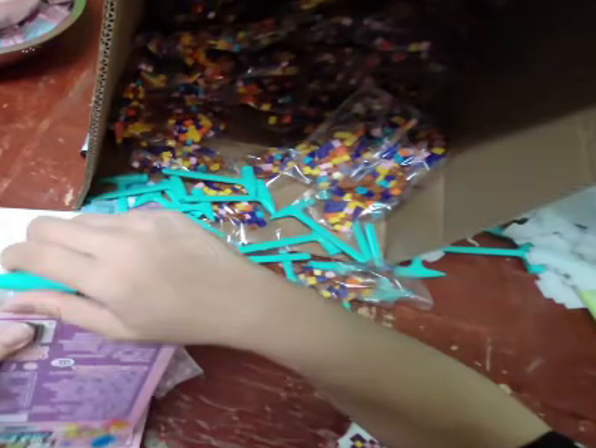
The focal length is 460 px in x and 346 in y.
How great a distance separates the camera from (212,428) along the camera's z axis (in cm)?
43.1

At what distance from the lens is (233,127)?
62.0 centimetres

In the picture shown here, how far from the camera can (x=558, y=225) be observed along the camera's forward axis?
2.240 feet

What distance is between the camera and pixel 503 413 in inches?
12.05

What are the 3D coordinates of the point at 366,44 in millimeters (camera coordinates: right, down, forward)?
(59, -252, 574)

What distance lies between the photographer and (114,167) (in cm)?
50.6

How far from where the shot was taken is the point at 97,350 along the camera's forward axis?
235 mm

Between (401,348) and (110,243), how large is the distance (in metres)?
0.157

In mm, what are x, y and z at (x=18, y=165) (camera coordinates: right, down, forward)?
(-316, -98, 482)

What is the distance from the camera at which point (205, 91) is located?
601 millimetres

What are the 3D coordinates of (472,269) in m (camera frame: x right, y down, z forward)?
(0.173, 0.068, 0.658)

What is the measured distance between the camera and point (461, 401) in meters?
0.287

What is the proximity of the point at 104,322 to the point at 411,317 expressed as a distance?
17.57 inches

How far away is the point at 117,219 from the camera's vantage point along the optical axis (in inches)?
7.83
